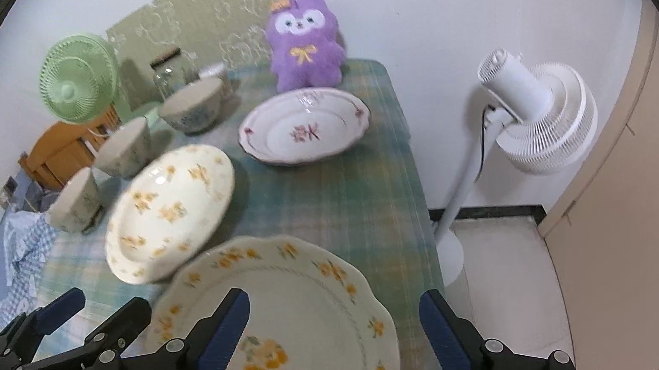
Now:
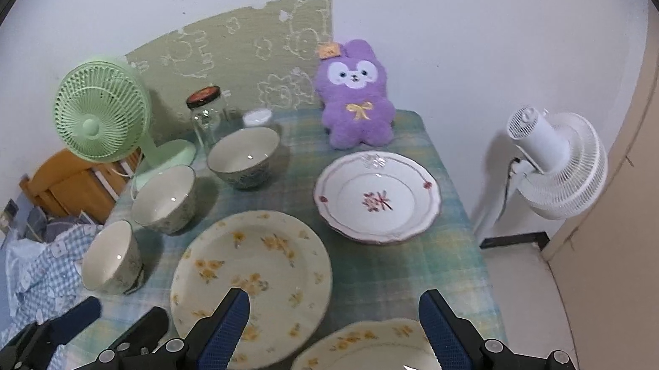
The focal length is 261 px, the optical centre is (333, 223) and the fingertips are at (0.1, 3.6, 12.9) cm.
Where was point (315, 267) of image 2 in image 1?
[219, 188]
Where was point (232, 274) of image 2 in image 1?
[161, 204]
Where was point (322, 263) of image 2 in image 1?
[225, 184]
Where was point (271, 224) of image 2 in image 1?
[196, 156]
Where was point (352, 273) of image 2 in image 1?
[262, 199]
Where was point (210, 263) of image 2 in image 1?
[145, 195]
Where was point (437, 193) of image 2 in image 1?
[366, 120]
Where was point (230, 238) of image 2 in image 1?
[165, 172]
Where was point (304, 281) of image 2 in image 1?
[210, 202]
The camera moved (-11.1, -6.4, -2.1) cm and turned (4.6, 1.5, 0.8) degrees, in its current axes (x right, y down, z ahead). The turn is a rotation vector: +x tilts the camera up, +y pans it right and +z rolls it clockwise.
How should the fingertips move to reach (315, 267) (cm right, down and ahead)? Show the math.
Match in image 1: (219, 188)
Lens distortion: too large to triangulate
Depth ≈ 28.1 cm
Right of the camera = (x - centre x) × depth / focal length = (315 - 333) × 28.1 / 261 = -1.9 cm
Down from the camera = (y - centre y) × depth / focal length = (267 - 223) × 28.1 / 261 = 4.7 cm
Offset = (right, down, depth) - fingertips = (-1.9, 4.7, 28.1) - (0.1, 3.6, 12.9) = (-2.0, 1.1, 15.2) cm
Between the fingers? no
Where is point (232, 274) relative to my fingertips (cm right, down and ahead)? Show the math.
Match in image 1: (161, 204)
Lens distortion: too large to triangulate
Depth ≈ 31.2 cm
Right of the camera ≈ -12.9 cm
Down from the camera ≈ 6.5 cm
Offset = (right, down, depth) - fingertips = (-12.9, 6.5, 31.2) - (0.1, 3.6, 12.9) = (-13.0, 2.9, 18.3) cm
Between the fingers? no
